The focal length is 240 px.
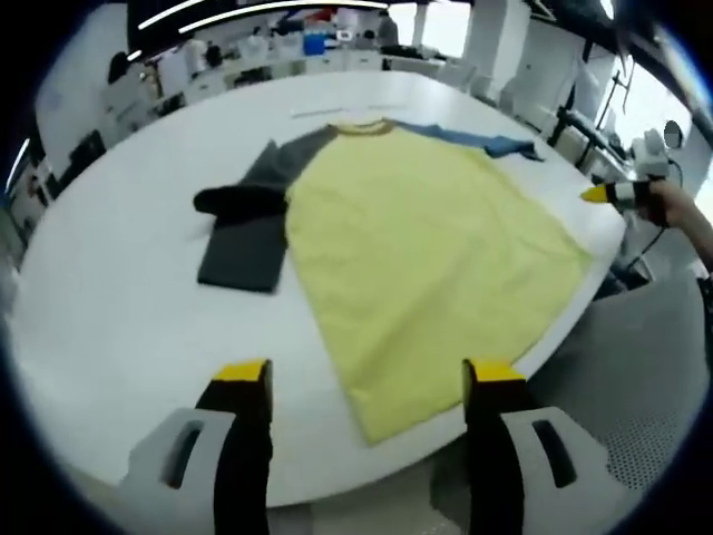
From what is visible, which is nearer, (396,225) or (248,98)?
(396,225)

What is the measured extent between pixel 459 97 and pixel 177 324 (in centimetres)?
100.3

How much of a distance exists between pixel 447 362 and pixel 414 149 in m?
0.312

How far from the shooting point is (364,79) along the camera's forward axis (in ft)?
2.334

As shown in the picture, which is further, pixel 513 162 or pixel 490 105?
pixel 490 105

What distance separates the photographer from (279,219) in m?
0.235

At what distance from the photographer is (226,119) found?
440mm

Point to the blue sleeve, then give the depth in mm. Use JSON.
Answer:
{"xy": [478, 139], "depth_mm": 406}

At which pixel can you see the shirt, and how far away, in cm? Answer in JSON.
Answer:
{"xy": [412, 245], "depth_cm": 22.3}

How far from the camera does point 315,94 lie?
546mm

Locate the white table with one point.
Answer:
(113, 300)

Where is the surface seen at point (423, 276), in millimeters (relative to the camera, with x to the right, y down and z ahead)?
(51, 13, 203)

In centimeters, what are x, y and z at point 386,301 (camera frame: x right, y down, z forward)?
(1.7, 3.1, 18.7)

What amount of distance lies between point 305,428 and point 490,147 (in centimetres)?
50.7

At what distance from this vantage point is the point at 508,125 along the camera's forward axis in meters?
0.559

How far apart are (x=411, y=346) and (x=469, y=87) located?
9.516 feet

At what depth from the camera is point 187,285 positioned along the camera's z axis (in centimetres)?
18.1

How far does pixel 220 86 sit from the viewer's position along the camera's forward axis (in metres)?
1.359

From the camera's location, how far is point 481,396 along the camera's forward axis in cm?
7.3

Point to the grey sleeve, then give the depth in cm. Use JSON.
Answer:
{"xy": [243, 255], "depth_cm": 20.5}
